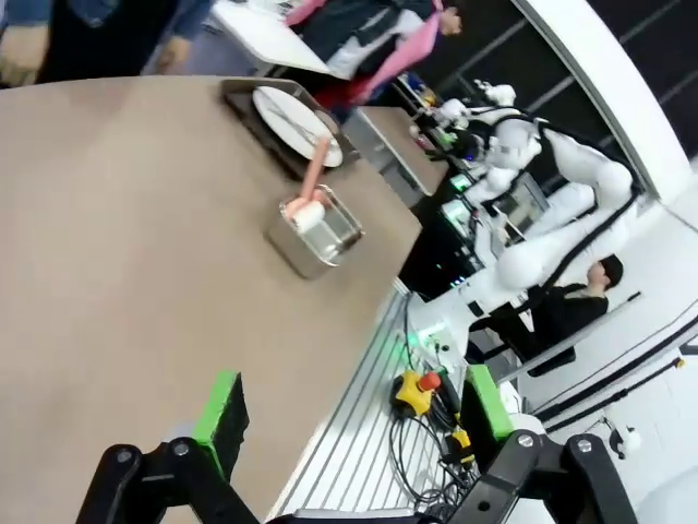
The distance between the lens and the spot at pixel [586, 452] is 9.1 centimeters.
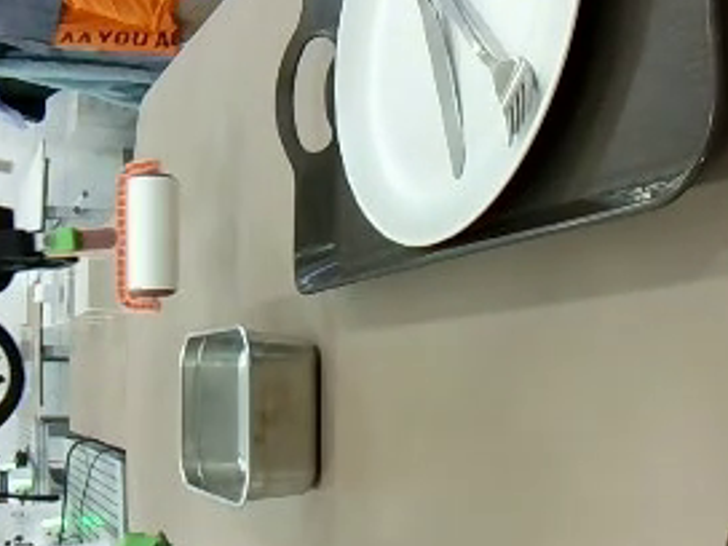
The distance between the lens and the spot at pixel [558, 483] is 42.1 centimeters.
